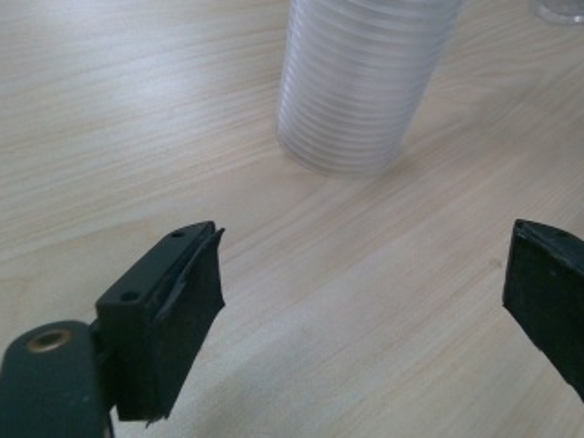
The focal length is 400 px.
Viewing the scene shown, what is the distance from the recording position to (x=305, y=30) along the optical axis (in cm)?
16.0

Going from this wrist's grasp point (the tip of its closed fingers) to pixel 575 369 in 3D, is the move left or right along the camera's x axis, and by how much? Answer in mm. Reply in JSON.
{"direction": "right", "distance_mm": 35}

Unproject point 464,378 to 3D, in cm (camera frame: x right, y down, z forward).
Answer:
(6.7, 6.2, 14.8)

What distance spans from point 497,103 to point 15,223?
0.291m

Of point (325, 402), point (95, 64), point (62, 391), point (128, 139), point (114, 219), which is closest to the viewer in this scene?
point (62, 391)

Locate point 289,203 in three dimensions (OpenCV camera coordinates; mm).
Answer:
(-1, -7, 189)

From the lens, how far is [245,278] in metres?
0.162

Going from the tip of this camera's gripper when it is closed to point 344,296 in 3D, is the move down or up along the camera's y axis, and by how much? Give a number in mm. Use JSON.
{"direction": "down", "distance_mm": 26}

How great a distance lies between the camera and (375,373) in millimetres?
145

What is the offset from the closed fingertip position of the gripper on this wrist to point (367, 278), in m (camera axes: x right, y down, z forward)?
(0.014, 0.019, 0.058)

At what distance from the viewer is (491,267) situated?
7.16 inches

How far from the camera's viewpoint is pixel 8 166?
7.10 inches

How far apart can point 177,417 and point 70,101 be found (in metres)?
0.167

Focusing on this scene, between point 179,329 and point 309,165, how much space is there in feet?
0.454

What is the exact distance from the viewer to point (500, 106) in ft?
0.884

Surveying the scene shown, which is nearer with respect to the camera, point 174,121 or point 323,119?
point 323,119

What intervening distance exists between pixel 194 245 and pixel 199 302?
0.040 ft

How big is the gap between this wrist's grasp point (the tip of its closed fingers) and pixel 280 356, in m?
0.060

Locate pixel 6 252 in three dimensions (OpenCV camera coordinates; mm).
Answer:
(-107, 13, 156)

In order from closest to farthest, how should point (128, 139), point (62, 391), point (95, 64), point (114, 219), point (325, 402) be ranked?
1. point (62, 391)
2. point (325, 402)
3. point (114, 219)
4. point (128, 139)
5. point (95, 64)

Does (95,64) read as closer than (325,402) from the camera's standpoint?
No

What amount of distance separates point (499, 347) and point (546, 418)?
0.029 m

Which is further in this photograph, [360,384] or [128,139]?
[128,139]

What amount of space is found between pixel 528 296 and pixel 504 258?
0.112 metres

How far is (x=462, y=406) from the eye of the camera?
14.1 cm

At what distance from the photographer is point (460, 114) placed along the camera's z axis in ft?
0.839

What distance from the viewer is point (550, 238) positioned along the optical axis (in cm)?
8.3
